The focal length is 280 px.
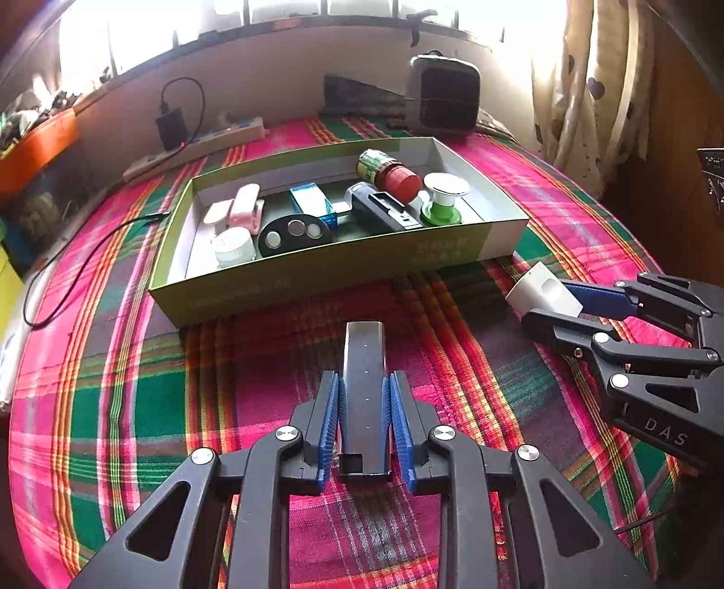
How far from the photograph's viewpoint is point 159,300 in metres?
0.122

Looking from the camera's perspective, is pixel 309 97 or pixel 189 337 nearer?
pixel 189 337

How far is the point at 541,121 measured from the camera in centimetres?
39.4

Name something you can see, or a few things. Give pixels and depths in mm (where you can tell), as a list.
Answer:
- adapter (544, 290): 125 mm
- red-capped bottle (393, 174): 199 mm
- black oval remote (294, 232): 155 mm
- shallow green box (317, 272): 144 mm
- power strip (200, 145): 323 mm
- black cable (76, 278)

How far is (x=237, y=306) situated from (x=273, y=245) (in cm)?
4.2

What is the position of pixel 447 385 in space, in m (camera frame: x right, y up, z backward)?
(0.042, -0.037, -0.127)

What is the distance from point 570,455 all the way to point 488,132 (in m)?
0.521

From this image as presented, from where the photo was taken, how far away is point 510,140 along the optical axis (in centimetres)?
40.2

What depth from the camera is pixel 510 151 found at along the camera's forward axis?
0.355m

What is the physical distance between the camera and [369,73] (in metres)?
0.393

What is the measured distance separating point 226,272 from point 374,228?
10.2 cm

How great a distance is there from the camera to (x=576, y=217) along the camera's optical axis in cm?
23.5

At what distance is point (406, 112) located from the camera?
1.099ft

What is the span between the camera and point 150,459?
0.097 m

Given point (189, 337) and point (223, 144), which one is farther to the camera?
point (223, 144)

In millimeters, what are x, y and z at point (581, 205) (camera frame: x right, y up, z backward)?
(282, 130, -257)

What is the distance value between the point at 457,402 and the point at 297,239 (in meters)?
0.127

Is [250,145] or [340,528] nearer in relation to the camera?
[340,528]
